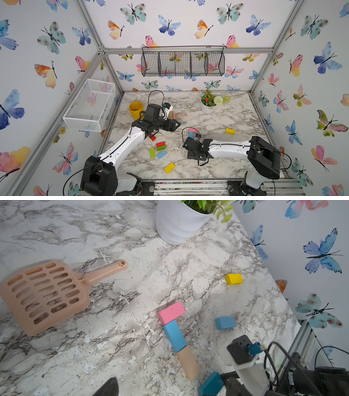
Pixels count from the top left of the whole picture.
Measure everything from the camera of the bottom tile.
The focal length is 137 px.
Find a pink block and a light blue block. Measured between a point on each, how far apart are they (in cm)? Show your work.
Pink block: at (170, 312), depth ~ 30.0 cm
Light blue block: at (175, 335), depth ~ 28.9 cm
Gap across the image ~ 4.5 cm
Depth gap = 30.0 - 28.9 = 1.1 cm
Distance = sqrt(gap across the image**2 + depth gap**2) = sqrt(4.5**2 + 1.1**2) = 4.6 cm
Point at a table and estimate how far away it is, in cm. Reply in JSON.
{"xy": [58, 361], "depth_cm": 20.9}
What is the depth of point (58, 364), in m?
0.208
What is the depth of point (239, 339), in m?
0.208
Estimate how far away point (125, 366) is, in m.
0.246
